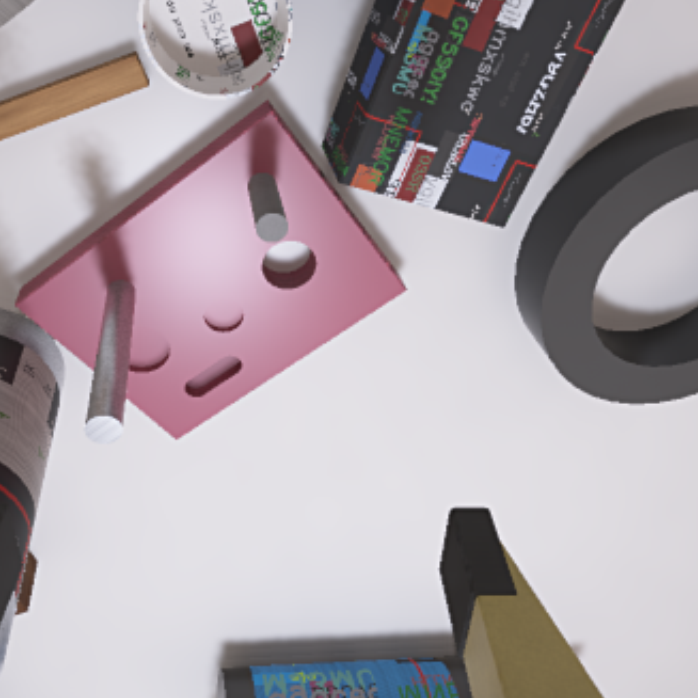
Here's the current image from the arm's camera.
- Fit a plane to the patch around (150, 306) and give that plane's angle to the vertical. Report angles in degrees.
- 90 deg
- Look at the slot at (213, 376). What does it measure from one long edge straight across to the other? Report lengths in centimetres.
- 0.9 cm
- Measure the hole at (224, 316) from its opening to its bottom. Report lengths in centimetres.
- 0.3 cm
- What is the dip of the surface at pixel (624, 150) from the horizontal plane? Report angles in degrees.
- 90 deg
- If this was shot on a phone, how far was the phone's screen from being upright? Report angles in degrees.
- 52 deg
